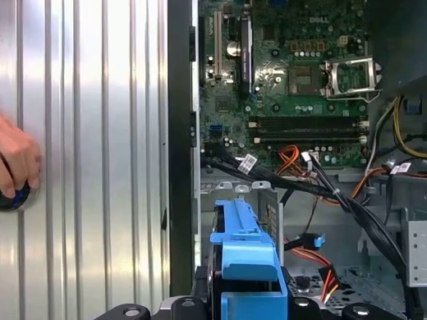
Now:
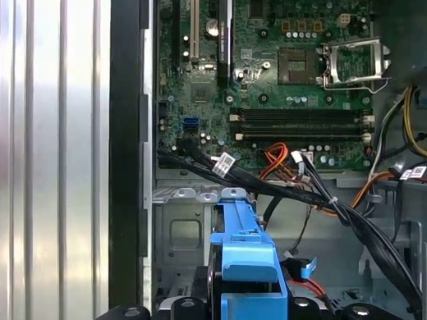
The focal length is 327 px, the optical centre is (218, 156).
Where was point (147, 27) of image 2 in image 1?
[194, 60]
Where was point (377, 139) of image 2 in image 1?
[372, 141]
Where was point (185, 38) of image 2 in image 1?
[210, 58]
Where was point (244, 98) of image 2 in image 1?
[260, 108]
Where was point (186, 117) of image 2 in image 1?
[212, 125]
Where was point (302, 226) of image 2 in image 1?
[310, 214]
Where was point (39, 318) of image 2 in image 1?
[89, 296]
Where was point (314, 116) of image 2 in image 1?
[319, 122]
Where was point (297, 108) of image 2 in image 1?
[304, 116]
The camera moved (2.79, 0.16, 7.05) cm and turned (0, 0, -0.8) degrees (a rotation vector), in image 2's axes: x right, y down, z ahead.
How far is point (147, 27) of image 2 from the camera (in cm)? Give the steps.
Match in image 1: (194, 60)
Lens distortion: small
Corrected for the turn = (194, 60) rotated by (0, 0, 0.8) degrees = (195, 60)
Parallax in x = 195 - 147 = 48 px
Pixels from centre = 195 - 218 = -23 px
Depth = (focal length * move right - pixels from centre * move ahead) / parallax = (327 * 2.79 - (-23) * 7.05) / 48 = (912.33 - (-162.15)) / 48 = 1074.48 / 48 = 22.4 cm
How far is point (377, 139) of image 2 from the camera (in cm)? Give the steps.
Match in image 1: (372, 141)
Lens distortion: small
Corrected for the turn = (372, 141) rotated by (0, 0, 0.8) degrees = (372, 143)
Parallax in x = 372 - 377 = -5 px, too small to triangulate
Estimated depth ≈ 37.7 cm
